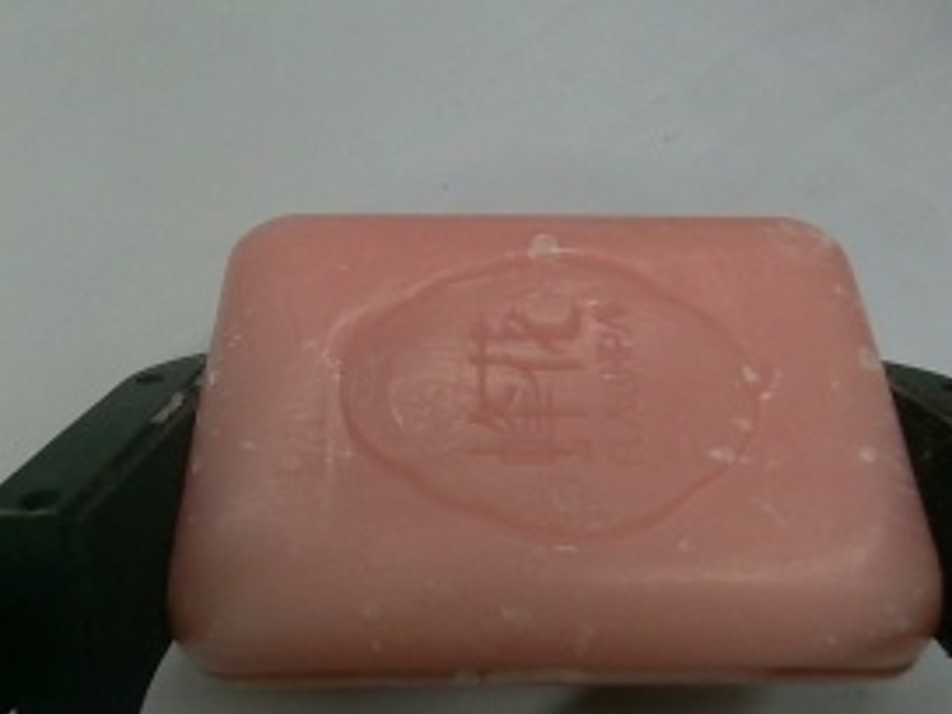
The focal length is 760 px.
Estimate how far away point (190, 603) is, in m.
0.07
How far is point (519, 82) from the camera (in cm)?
15.1
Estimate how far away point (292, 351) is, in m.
0.08
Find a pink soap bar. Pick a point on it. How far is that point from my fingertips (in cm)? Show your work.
Where the fingertips would meet: pixel (531, 397), depth ≈ 11.2 cm
Pink soap bar: pixel (554, 449), depth ≈ 7.4 cm
Ahead = object depth − fingertip depth = 7.4 − 11.2 = -3.8 cm
Right of the fingertips ≈ -0.1 cm
Down from the fingertips ≈ 0.3 cm
Distance = √(ahead² + right² + down²) = √((-3.8)² + (-0.1)² + 0.3²) = 3.8 cm
